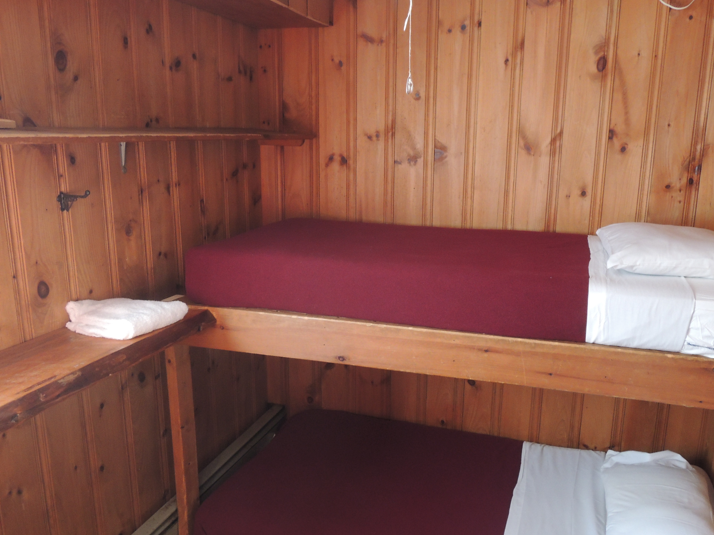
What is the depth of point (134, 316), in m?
1.78
